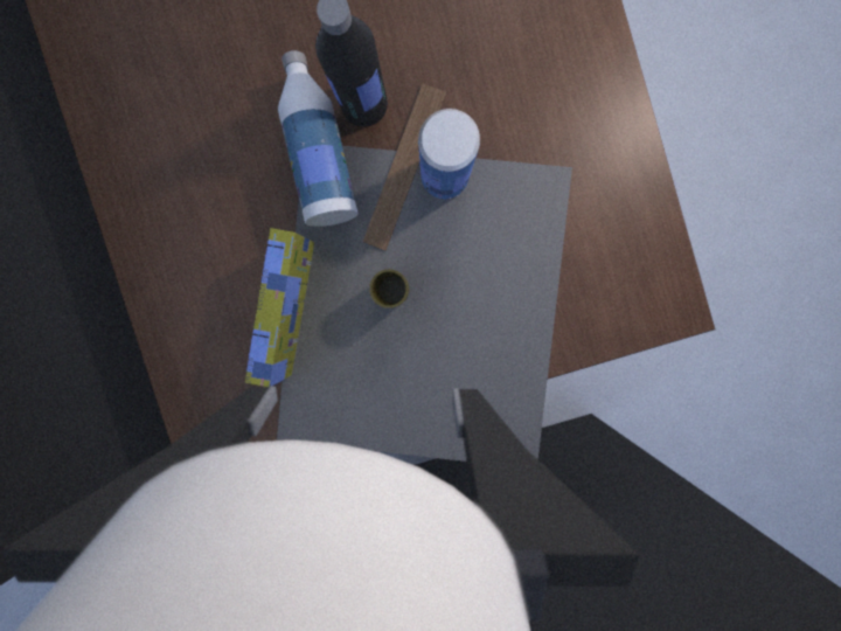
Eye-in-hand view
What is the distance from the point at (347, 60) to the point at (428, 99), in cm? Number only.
15.5

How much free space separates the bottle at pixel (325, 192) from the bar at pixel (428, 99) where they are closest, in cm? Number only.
2.2

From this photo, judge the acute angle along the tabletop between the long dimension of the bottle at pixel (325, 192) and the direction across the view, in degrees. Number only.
77

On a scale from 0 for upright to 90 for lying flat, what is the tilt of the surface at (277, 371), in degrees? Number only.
1

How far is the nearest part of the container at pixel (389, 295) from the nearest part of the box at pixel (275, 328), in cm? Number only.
9.7

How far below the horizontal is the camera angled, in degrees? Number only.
87

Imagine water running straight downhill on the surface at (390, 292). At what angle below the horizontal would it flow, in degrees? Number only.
0

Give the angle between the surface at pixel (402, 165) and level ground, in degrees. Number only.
0

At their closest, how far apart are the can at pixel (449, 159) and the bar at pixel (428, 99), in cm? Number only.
0.6

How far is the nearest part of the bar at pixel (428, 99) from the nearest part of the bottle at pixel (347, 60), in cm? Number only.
3.5

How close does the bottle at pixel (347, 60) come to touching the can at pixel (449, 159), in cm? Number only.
8.5

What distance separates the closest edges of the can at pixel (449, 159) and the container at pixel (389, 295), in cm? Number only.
11.5

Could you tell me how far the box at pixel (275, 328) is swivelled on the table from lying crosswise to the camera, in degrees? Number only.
80

